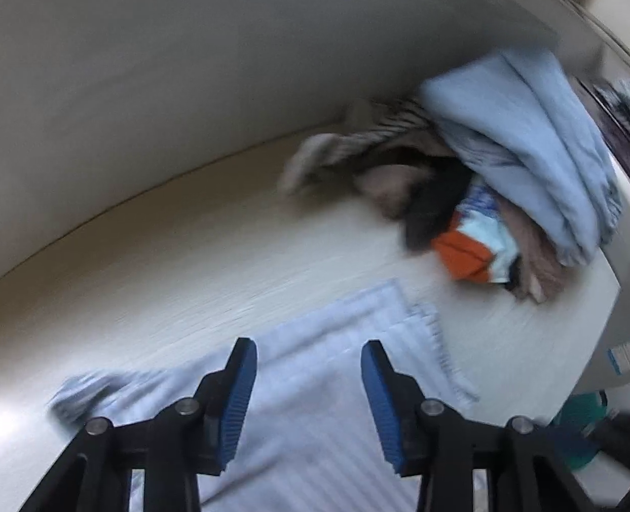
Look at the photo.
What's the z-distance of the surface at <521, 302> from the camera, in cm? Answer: 26.7 centimeters
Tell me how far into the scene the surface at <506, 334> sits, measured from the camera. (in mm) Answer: 253 millimeters
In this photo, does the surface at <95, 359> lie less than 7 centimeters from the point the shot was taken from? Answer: No
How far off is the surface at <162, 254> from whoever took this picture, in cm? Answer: 23.0 centimeters
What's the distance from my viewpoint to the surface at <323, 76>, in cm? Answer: 25.7 centimeters
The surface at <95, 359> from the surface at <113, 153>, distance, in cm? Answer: 15.6 centimeters
